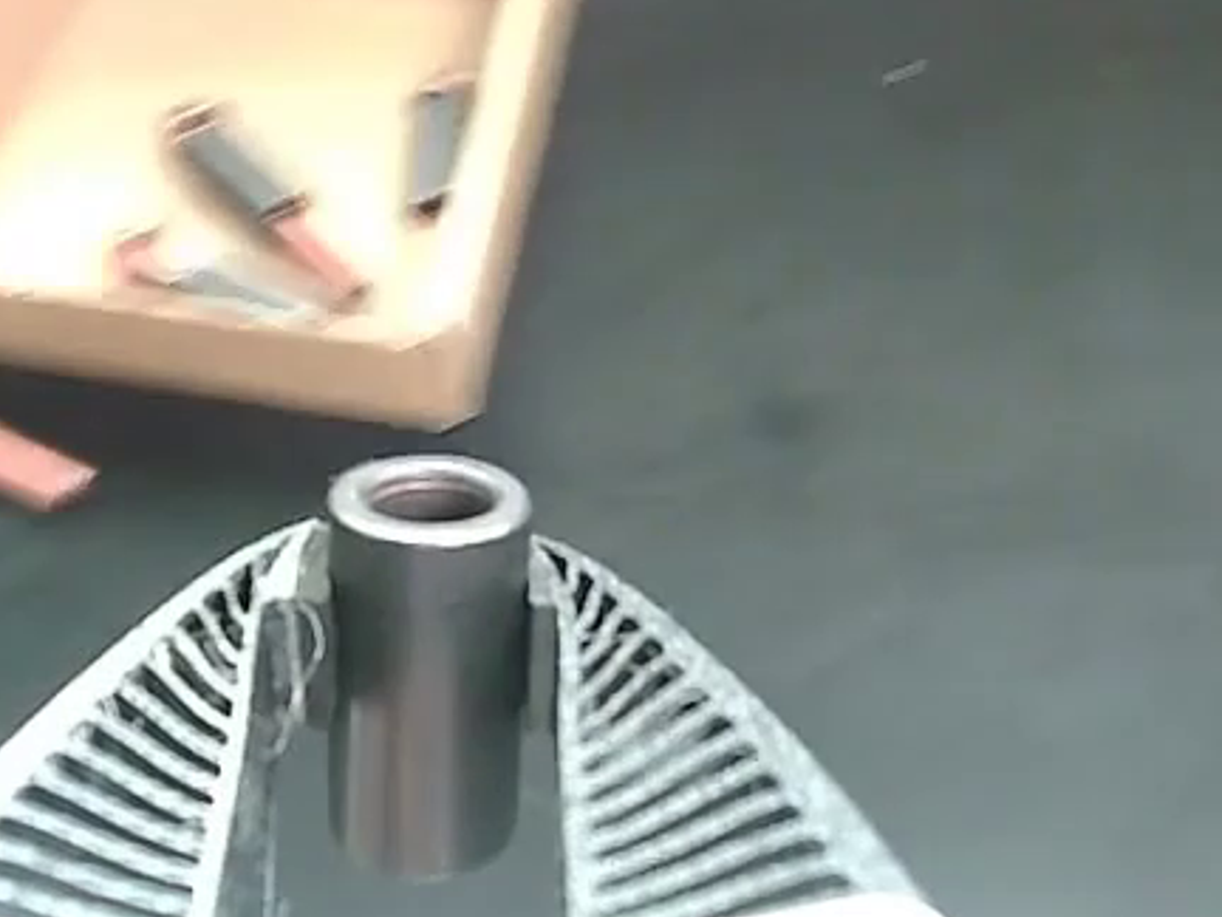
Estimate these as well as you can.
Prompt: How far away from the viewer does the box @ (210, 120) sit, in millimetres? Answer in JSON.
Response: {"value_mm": 343}

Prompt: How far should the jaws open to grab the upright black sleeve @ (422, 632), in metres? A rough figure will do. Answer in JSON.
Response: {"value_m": 0.02}

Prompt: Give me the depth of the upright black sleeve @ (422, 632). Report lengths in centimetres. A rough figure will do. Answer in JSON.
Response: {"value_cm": 12}

